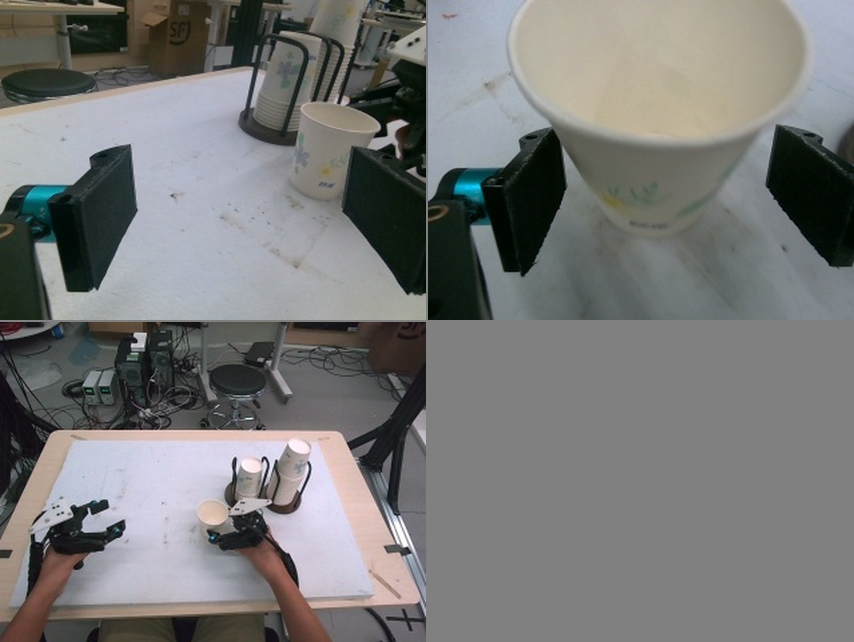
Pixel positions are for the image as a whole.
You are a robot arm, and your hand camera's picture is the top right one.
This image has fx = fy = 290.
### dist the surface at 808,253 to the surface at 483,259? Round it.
Close to 0.13 m.

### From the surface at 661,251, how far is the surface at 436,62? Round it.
Roughly 0.19 m.

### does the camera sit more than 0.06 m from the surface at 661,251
yes

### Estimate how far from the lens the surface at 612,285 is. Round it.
Estimated at 0.11 m.

